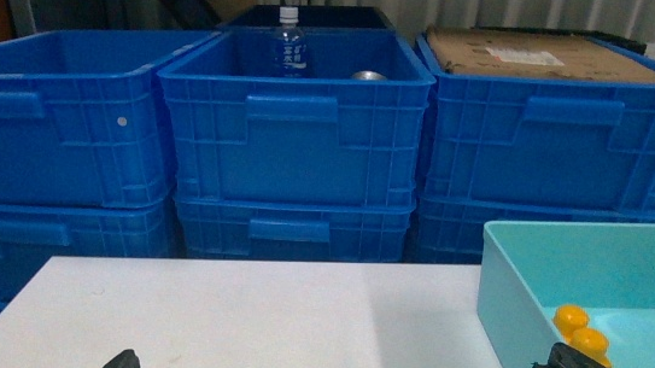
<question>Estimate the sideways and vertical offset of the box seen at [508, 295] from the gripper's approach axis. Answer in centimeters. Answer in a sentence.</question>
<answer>The gripper should go 16.9 cm to the right and 17.5 cm down.</answer>
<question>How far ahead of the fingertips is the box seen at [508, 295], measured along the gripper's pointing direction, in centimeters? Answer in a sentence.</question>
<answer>The remaining forward travel before the fingers are even with the box seen at [508, 295] is 25.9 cm.</answer>
